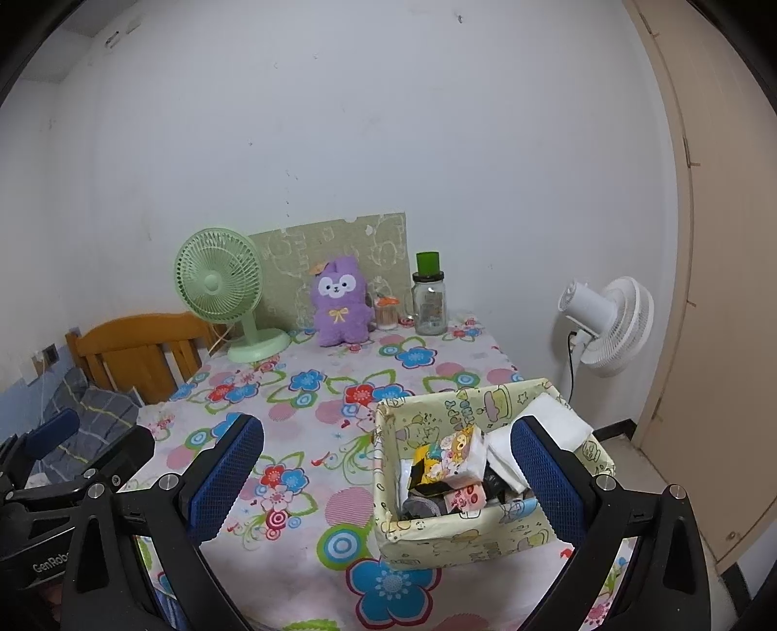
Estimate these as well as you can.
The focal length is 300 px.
The segment joining the pale yellow cartoon-print fabric box at x=408, y=423 and the purple plush toy at x=338, y=292 has a length of 44.0cm.
From the viewpoint of this photo, the white floor fan at x=613, y=321 is 61.2cm away.
Measured from the camera, the closer of the pale yellow cartoon-print fabric box at x=408, y=423 and the purple plush toy at x=338, y=292 is the pale yellow cartoon-print fabric box.
Side to side, the width of the purple plush toy at x=338, y=292 is about 12.7cm.
The photo places the green lid at x=427, y=261 at a depth of 63.2cm.
